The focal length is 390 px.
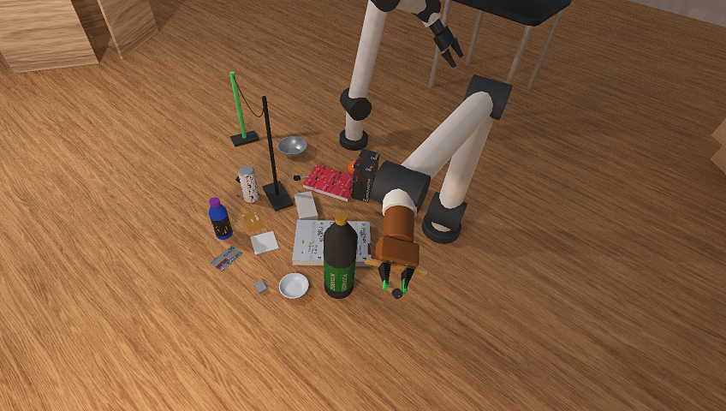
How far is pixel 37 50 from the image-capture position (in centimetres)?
182.2

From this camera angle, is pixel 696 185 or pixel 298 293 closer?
pixel 298 293

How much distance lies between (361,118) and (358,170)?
0.299 meters

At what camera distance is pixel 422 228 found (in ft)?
4.335

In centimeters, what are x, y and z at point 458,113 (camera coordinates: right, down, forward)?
(24.5, -23.6, 99.0)

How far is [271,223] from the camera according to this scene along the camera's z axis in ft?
4.294

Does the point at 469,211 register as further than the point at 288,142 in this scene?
No

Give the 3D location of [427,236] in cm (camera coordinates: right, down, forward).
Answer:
(21.8, 10.5, 130.0)

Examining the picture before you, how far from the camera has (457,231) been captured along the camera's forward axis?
1288mm

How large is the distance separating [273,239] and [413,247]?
612mm

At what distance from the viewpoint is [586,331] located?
3.622ft

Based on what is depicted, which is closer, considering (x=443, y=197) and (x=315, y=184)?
(x=443, y=197)

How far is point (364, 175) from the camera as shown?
1.314m

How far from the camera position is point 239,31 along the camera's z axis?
7.647ft

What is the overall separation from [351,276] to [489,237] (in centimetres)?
53.9

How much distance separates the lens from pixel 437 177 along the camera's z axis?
4.997 feet

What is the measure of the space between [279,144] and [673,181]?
5.340 feet
